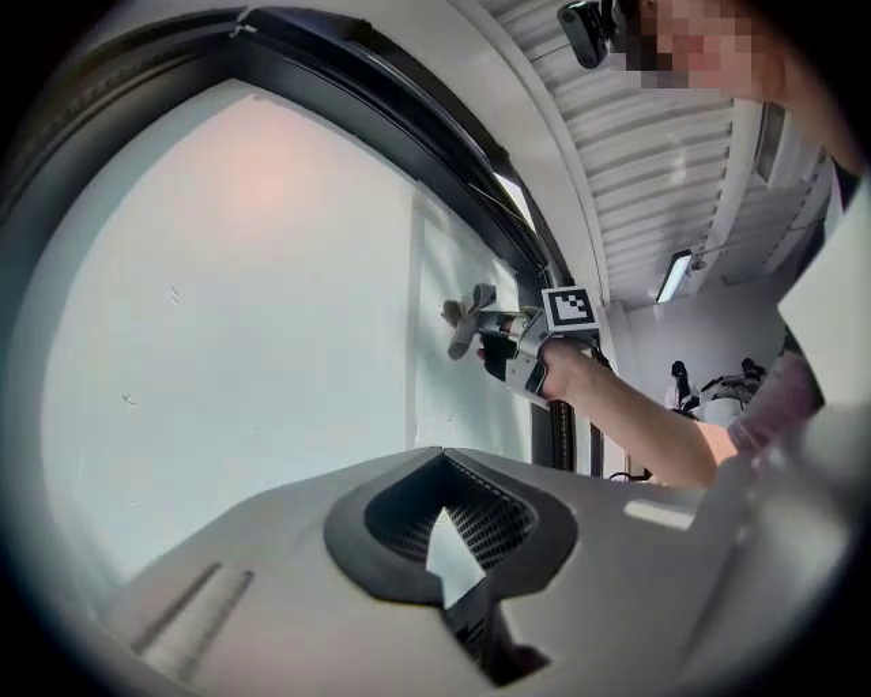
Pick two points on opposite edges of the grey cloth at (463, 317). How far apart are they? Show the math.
Actual size ≈ 5.6 cm
Edge pixels: (443, 306), (477, 325)
Size in the image = √((477 - 443)² + (325 - 306)²) = 39 px
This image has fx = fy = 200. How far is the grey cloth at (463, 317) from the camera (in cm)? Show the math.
Depth = focal length × actual size / size in the image = 200 × 5.6 / 39 = 28.7 cm
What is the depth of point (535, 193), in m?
1.101
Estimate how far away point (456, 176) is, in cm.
29.8
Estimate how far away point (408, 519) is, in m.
0.074
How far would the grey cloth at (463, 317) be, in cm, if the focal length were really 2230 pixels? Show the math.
Depth = focal length × actual size / size in the image = 2230 × 5.6 / 39 = 320.2 cm
